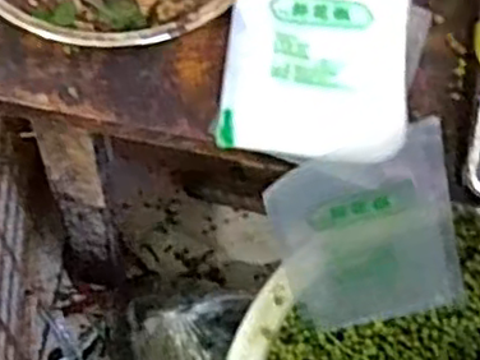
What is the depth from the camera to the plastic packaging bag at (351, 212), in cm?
53.4
